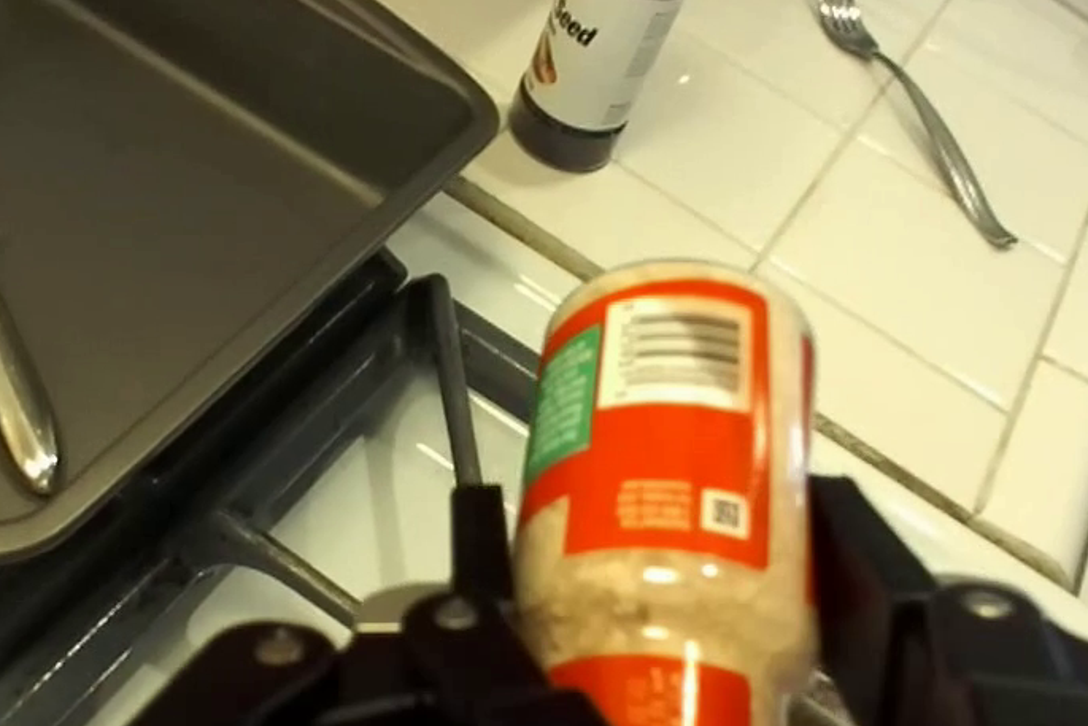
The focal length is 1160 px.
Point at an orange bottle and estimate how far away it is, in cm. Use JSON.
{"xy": [661, 464], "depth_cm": 14.6}
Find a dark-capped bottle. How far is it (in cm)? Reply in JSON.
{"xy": [607, 29], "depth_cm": 40.7}
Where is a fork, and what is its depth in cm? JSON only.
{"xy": [926, 116], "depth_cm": 53.8}
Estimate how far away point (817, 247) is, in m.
0.472
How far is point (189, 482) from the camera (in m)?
0.332
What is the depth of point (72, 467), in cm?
30.3
